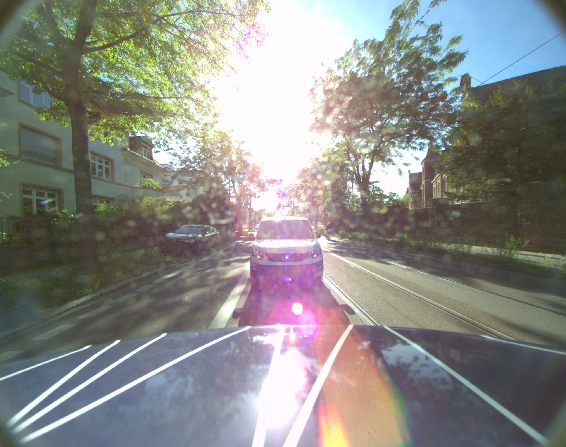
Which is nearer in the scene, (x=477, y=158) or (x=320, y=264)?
(x=320, y=264)

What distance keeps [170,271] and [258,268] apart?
5.05 meters

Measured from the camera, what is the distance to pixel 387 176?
18.6 m

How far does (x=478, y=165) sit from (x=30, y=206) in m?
30.3

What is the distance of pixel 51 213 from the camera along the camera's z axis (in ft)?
39.7

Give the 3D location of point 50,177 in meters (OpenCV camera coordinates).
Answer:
(-13.87, -2.86, 11.78)

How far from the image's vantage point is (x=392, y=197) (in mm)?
74652

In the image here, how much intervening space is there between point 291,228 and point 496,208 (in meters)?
10.3

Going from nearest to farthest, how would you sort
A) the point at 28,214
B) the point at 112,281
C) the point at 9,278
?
the point at 112,281
the point at 9,278
the point at 28,214

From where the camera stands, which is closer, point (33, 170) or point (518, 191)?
point (518, 191)

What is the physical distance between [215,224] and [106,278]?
22020 mm

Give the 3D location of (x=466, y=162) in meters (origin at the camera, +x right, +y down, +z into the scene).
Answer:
(11.66, -4.07, 12.74)

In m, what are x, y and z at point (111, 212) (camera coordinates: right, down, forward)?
(-9.14, -0.71, 10.49)

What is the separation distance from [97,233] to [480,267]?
744 inches

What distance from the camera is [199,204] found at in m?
28.3

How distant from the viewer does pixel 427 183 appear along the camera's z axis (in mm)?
55257

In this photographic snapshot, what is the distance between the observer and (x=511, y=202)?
343 inches

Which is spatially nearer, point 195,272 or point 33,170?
point 195,272

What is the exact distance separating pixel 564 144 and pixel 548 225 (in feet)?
22.7

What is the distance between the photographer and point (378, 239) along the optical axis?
1395 cm

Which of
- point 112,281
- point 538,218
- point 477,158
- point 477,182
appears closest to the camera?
point 112,281

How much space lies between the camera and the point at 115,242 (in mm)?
10157

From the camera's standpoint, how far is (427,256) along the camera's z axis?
350 inches
